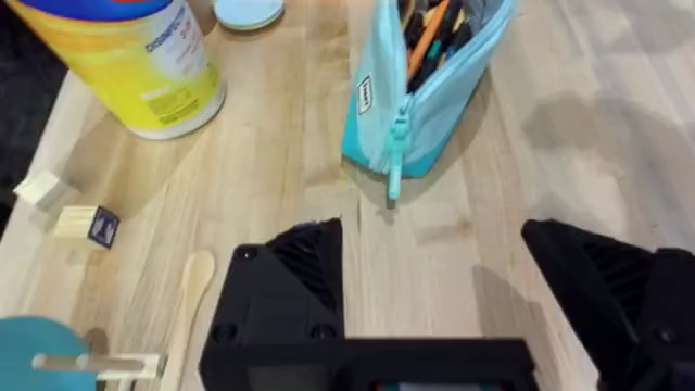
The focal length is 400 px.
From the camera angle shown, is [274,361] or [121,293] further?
[121,293]

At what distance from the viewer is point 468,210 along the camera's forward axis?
319 millimetres

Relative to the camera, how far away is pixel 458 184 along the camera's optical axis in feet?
1.085

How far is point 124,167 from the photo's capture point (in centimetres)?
37.1

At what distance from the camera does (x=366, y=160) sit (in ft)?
1.064

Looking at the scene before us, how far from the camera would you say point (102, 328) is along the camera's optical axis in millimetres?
302

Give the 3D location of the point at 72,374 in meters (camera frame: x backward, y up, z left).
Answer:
(-0.256, -0.113, 0.176)

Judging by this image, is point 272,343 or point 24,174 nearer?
point 272,343

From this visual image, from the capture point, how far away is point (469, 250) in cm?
30.4

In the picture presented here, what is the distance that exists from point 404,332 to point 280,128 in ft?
0.700

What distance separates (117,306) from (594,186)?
39.1cm

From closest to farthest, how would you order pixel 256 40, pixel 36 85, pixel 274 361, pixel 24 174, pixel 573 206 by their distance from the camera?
pixel 274 361 < pixel 573 206 < pixel 256 40 < pixel 24 174 < pixel 36 85

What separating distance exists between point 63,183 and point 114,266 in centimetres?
8.7

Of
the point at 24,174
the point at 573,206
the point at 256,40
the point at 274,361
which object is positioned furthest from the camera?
the point at 24,174

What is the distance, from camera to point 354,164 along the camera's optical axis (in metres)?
0.348

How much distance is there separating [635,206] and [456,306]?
16.4 centimetres

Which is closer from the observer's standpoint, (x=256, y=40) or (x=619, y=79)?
(x=619, y=79)

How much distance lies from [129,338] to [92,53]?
210 mm

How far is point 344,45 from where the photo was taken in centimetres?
41.8

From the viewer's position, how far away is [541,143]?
1.120 ft

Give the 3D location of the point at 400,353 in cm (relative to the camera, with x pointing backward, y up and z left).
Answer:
(-11.2, -4.4, -1.6)

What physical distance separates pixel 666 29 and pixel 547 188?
22.8 cm

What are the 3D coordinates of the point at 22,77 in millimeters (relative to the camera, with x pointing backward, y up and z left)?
(-1732, 534, 1413)
